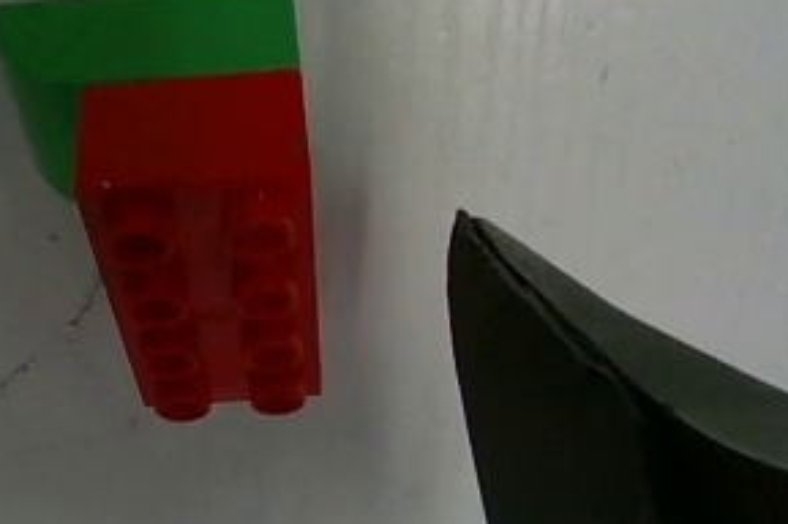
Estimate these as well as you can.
(1) Scanning the image like a line of Arabic text, which would you come to first, the green lego located at column 69, row 45 or the red lego located at column 192, row 167?
Solution: the red lego
(2) After an up-down flip of the picture, where would the red lego located at column 192, row 167 sit relative to the green lego located at column 69, row 45: right or left?
Solution: right
